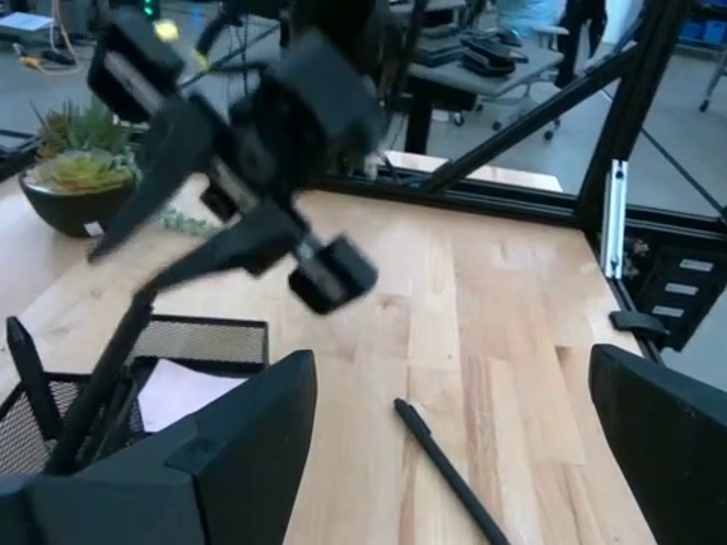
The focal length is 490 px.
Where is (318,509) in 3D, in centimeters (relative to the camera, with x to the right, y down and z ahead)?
(-2.7, 14.7, 30.5)

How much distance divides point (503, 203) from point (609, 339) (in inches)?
9.70

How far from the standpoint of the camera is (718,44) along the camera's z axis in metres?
4.433

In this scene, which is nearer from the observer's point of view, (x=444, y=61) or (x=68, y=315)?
(x=68, y=315)

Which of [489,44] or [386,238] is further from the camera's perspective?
[489,44]

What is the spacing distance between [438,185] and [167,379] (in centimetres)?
40.9

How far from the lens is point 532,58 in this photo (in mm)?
1106

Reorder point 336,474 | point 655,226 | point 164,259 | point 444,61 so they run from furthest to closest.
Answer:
point 444,61, point 655,226, point 164,259, point 336,474

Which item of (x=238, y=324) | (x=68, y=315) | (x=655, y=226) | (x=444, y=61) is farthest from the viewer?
(x=444, y=61)

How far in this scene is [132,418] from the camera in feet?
0.847

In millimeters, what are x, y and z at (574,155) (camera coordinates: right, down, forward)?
(1275, -708, 2859)

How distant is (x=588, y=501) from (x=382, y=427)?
0.151m

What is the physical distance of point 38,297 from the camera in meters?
0.440

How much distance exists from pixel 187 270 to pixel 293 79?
0.353 feet

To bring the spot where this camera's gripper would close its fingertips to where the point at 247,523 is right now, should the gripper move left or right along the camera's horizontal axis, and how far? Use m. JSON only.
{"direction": "left", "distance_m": 0.036}

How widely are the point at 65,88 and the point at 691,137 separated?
433.7 centimetres

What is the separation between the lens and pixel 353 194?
0.649m

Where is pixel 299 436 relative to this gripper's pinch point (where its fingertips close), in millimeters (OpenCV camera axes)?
(-31, 11, -15)

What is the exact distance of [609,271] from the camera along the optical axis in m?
0.553

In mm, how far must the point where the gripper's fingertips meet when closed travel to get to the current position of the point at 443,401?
289

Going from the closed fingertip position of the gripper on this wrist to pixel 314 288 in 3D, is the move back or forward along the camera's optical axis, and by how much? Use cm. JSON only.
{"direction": "forward", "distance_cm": 17.5}

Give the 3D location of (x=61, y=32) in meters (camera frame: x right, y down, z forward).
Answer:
(-2.110, -1.686, 3.617)

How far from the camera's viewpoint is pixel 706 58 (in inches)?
186.49

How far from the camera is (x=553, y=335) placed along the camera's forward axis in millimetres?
459

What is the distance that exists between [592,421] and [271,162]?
1.027 ft

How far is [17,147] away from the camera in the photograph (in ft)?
2.008
